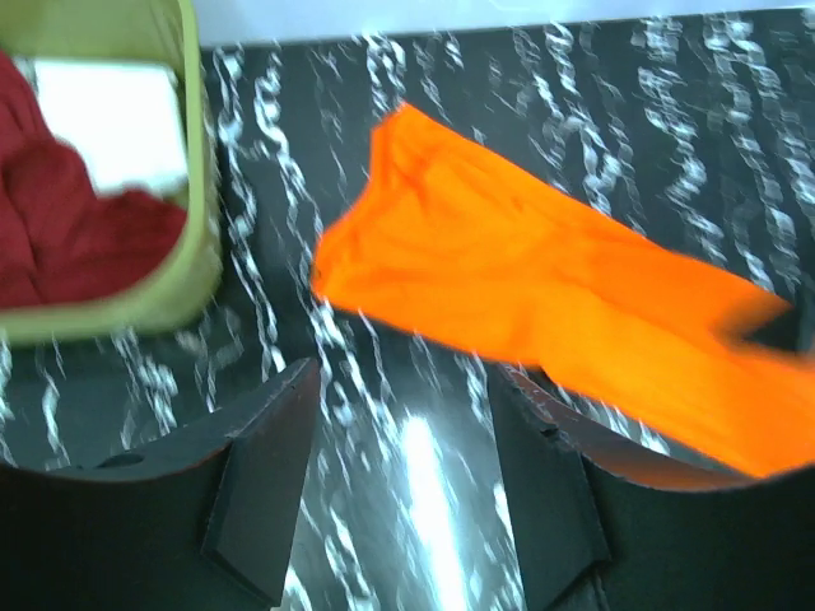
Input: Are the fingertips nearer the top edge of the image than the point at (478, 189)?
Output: No.
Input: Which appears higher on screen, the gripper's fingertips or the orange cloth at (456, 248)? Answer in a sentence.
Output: The orange cloth at (456, 248) is higher in the picture.
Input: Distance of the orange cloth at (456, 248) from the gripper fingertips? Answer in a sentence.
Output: That's about 36.4 cm.
